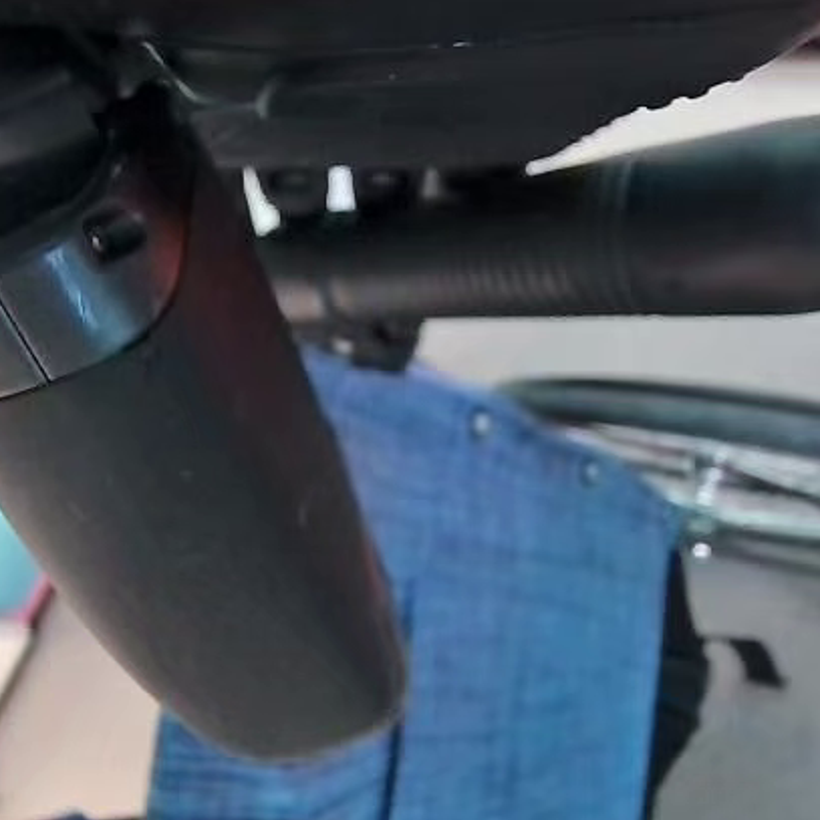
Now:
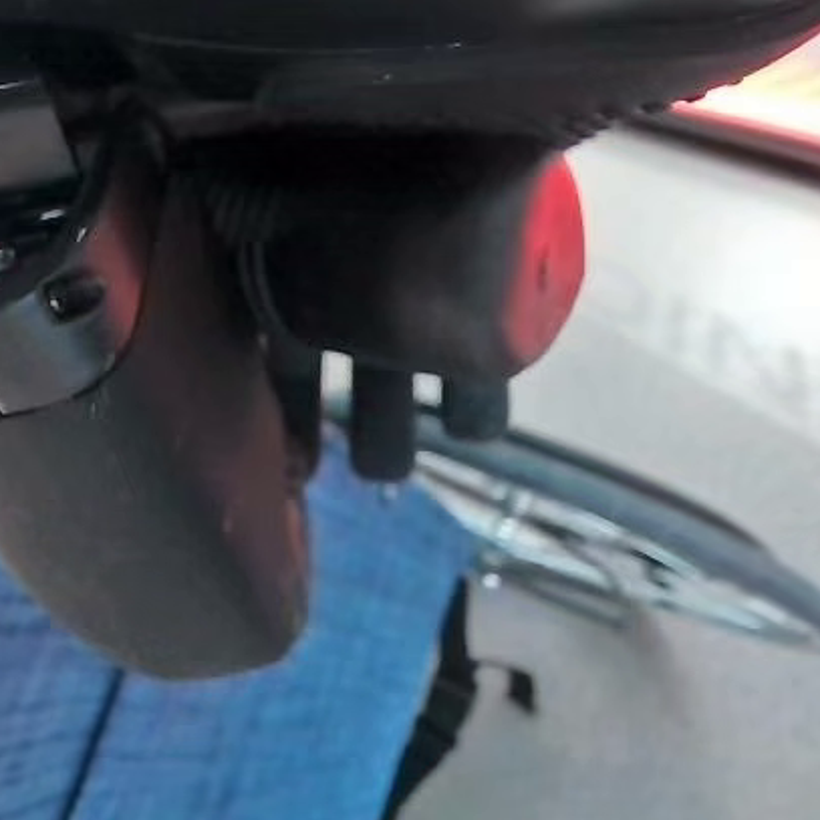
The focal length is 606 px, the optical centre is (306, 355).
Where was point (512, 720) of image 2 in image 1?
[755, 693]
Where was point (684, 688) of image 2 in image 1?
out of view
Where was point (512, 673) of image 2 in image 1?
[742, 645]
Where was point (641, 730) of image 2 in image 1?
out of view
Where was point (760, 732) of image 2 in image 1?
out of view
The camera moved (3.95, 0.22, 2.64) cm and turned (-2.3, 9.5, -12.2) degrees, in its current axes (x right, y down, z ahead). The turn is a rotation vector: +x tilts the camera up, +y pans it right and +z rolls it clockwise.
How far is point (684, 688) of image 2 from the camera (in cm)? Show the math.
In image 1: out of view, so can't triangulate
Depth by eye ≈ 56.1 cm
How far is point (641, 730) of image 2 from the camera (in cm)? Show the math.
In image 1: out of view, so can't triangulate
Depth by eye ≈ 56.6 cm
